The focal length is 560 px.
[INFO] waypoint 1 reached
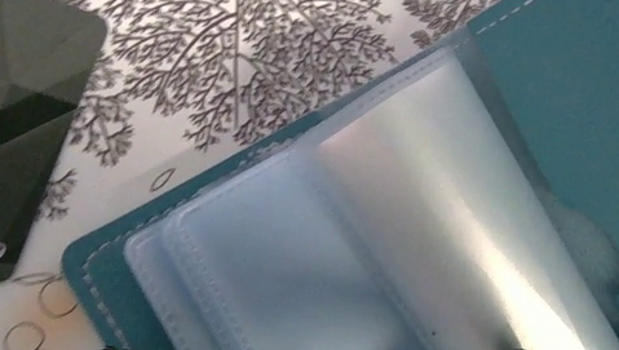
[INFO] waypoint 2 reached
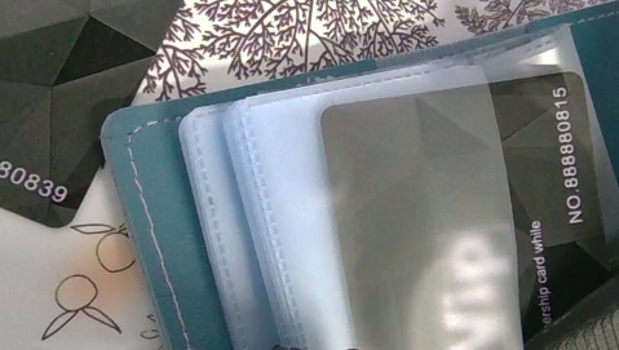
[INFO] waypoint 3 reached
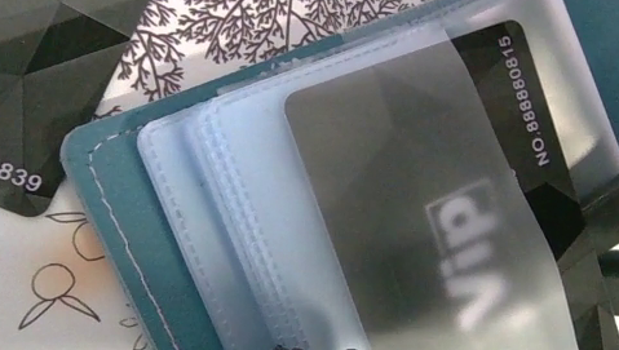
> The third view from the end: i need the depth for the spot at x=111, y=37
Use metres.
0.110 m
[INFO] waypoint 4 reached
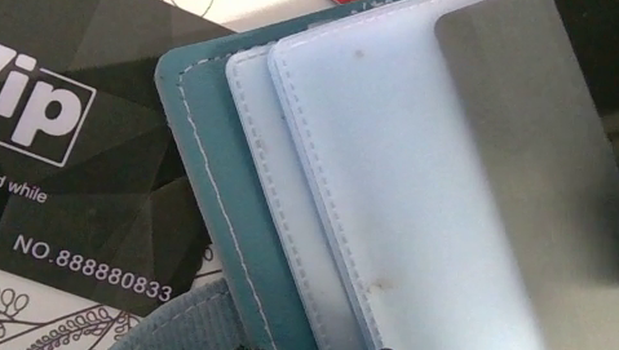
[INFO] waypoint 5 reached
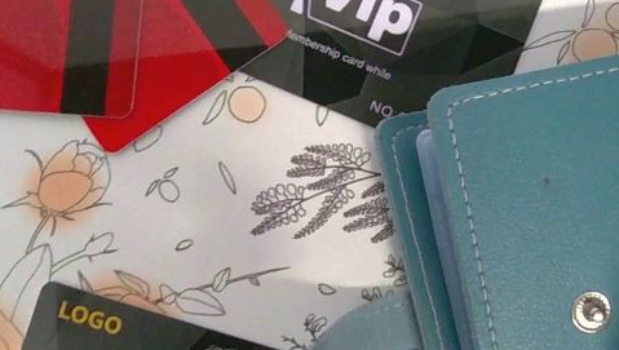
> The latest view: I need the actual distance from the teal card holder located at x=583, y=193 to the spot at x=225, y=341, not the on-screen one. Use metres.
0.087 m
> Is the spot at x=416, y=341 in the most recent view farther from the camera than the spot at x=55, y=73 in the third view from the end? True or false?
True
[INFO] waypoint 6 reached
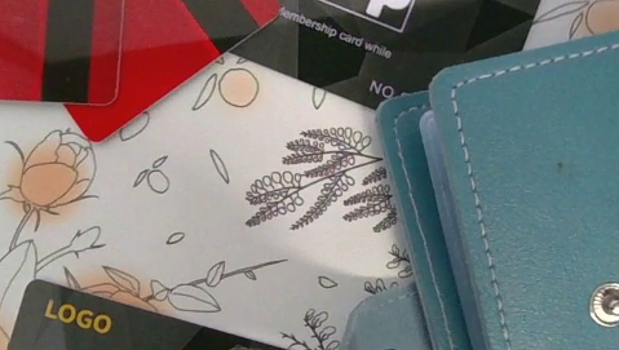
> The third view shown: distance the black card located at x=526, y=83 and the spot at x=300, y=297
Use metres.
0.063 m
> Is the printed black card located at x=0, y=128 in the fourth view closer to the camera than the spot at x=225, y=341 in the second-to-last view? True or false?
True
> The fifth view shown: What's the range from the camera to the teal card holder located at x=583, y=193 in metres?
0.116 m
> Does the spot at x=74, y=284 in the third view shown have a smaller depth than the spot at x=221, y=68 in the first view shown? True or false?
True
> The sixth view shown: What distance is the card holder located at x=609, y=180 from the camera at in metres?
0.108 m
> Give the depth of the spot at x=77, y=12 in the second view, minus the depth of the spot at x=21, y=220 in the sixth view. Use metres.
-0.032 m
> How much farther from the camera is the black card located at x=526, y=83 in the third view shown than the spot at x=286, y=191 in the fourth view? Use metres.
0.021 m
